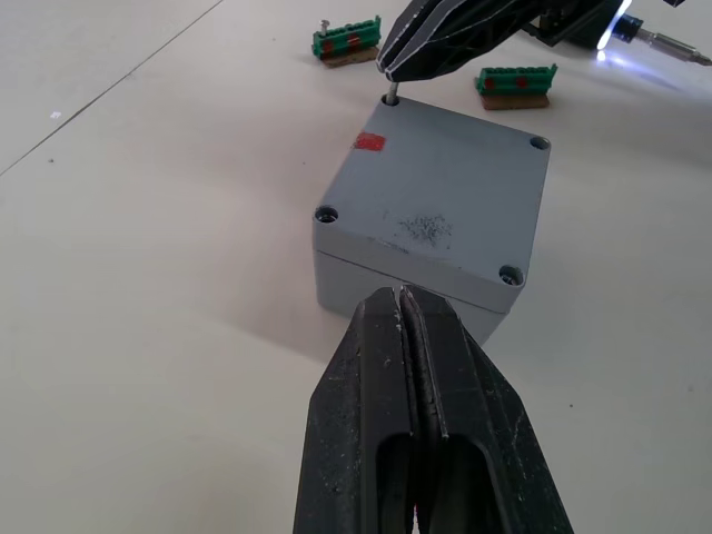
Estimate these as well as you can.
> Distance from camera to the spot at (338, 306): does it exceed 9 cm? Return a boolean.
True
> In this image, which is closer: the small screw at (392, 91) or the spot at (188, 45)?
The small screw at (392, 91)
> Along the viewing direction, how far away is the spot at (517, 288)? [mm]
Roughly 131 mm
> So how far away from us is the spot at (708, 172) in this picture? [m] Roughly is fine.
Roughly 0.25 m
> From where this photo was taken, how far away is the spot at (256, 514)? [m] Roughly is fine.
Roughly 0.14 m
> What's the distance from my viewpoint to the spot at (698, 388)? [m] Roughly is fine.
Roughly 0.18 m
